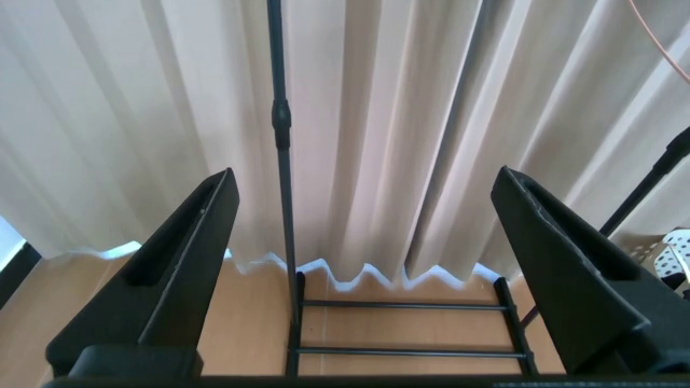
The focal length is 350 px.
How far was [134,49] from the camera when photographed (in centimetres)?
76.6

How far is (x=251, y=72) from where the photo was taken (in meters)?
0.83

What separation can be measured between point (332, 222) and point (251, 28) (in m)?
0.62

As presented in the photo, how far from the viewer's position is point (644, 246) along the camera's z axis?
1.19m

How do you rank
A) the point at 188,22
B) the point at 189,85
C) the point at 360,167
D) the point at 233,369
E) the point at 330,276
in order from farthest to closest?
the point at 330,276, the point at 233,369, the point at 360,167, the point at 189,85, the point at 188,22

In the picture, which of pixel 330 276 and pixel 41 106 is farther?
pixel 330 276

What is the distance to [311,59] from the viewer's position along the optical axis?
2.514 feet

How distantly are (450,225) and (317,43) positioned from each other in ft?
2.38

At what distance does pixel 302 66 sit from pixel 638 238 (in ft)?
4.09

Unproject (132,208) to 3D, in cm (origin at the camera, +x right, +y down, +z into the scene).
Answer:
(-70.2, 4.9, 117.2)

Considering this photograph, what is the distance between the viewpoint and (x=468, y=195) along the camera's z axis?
3.528ft

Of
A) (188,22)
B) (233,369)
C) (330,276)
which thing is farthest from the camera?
(330,276)

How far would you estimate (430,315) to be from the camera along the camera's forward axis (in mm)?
1266

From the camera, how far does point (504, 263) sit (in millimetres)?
1301

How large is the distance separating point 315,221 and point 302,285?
299 millimetres

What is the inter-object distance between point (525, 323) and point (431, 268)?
1.218 feet

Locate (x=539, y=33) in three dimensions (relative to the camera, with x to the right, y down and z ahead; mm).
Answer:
(409, -331, 725)

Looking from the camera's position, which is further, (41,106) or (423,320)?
(423,320)

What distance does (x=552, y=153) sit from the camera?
37.83 inches

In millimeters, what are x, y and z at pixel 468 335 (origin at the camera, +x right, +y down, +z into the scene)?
(436, 491, 1214)

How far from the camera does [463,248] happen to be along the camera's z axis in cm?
122.2

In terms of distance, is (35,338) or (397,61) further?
(35,338)

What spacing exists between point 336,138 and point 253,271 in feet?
2.31
